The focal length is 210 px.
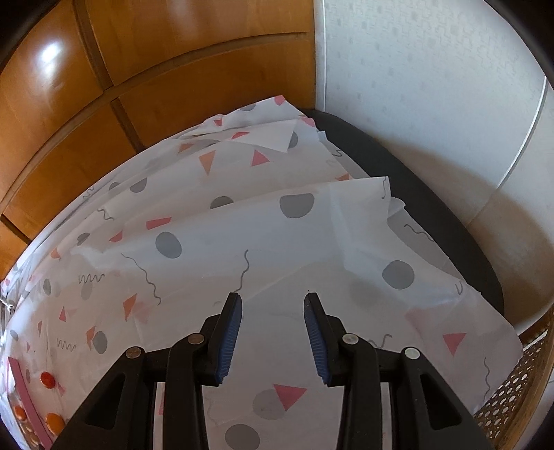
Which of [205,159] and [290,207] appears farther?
[205,159]

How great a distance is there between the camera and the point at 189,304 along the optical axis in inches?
7.73

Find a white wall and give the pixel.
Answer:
(433, 103)

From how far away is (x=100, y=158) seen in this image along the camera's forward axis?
27.5 centimetres

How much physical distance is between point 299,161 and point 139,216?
237mm

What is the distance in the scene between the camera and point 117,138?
0.890 feet

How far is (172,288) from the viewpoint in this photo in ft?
0.679

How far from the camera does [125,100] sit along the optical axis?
231 millimetres

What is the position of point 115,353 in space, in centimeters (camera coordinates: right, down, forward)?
(-18.0, 12.9, 17.1)

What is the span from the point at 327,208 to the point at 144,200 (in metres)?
0.239

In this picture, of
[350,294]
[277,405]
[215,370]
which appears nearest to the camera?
[215,370]

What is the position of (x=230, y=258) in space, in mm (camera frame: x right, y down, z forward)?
(-41, 16, 206)

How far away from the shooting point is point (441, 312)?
6.25 inches

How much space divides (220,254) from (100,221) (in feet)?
0.698

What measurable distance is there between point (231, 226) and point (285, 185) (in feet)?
0.347

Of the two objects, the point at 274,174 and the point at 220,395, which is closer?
the point at 220,395

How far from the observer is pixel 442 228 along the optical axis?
21.6 centimetres

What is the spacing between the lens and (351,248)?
7.07 inches
